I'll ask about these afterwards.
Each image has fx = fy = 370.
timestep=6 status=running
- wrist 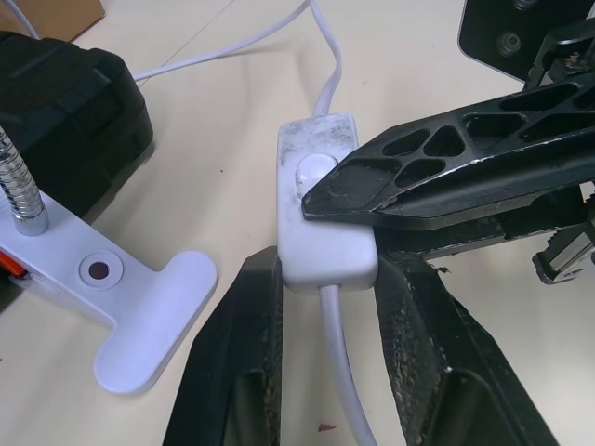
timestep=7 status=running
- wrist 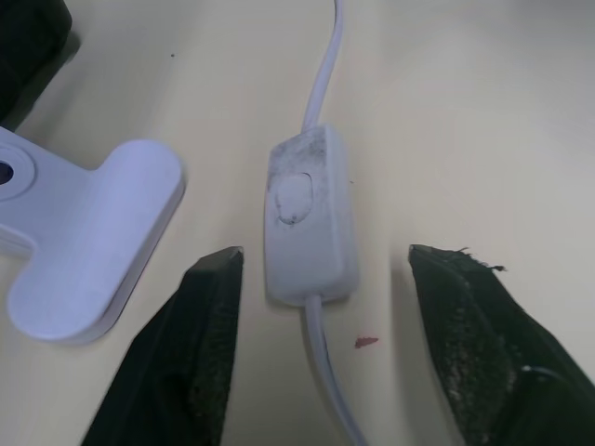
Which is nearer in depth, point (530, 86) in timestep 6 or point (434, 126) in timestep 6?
Point (434, 126) in timestep 6.
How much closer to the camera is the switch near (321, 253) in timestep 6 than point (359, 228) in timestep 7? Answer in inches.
1.5 inches.
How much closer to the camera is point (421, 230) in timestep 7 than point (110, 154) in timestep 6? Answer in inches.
4.3 inches.
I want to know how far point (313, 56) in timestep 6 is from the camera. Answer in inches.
13.6 inches.
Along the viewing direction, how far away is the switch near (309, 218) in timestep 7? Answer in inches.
4.1 inches.
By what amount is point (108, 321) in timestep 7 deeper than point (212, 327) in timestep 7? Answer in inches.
1.7 inches.
